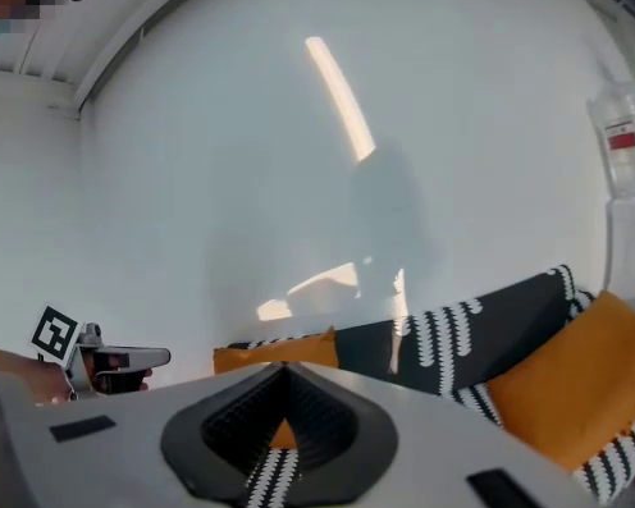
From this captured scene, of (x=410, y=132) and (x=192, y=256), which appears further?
(x=192, y=256)

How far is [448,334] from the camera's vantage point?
55.3 cm

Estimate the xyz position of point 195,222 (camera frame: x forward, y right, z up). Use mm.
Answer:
(719, -515, 143)

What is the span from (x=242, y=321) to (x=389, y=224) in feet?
2.269

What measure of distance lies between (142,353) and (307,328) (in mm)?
595

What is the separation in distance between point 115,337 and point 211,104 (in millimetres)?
1465

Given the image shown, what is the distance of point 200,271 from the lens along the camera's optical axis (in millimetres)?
756

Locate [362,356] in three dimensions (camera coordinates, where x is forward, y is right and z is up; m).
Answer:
(0.609, 0.161, -0.344)

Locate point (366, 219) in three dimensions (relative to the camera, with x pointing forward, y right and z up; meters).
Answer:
(0.619, 0.159, 0.111)

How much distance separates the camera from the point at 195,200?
0.703 m

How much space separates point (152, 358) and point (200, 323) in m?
0.737

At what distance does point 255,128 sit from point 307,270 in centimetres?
55.5

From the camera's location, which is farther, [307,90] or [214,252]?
[214,252]

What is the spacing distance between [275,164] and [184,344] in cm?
103.2

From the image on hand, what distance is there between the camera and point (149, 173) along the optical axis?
2.358 feet

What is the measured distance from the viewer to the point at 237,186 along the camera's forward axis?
2.184 feet

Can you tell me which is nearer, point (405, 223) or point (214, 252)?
point (405, 223)

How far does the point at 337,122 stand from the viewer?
576 mm

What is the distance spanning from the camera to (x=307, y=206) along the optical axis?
25.28 inches

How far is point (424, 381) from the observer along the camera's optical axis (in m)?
0.545

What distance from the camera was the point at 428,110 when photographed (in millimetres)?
521
